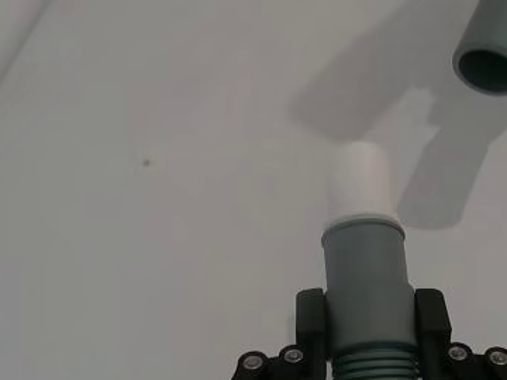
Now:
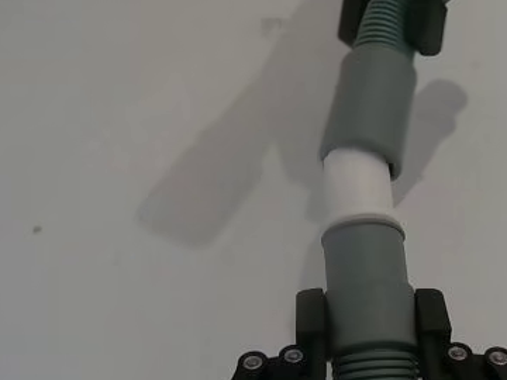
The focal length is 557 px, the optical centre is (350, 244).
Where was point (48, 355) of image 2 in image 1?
[167, 285]
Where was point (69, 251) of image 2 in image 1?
[195, 190]
